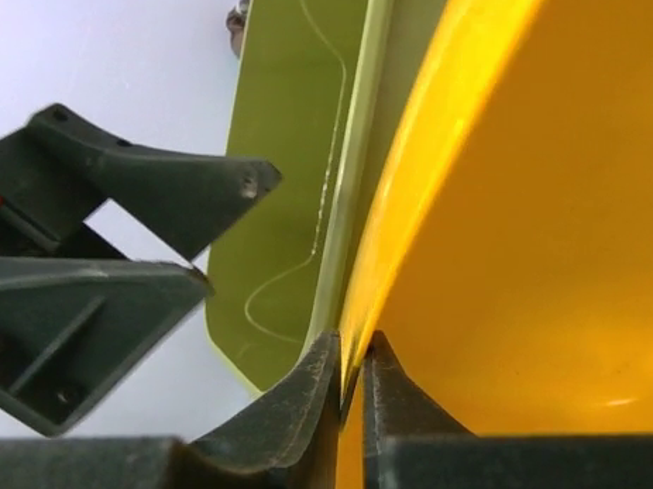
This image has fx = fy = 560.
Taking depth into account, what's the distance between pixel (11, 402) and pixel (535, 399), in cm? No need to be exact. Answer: 20 cm
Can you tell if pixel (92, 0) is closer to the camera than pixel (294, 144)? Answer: no
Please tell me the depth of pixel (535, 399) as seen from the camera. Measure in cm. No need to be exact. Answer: 23 cm
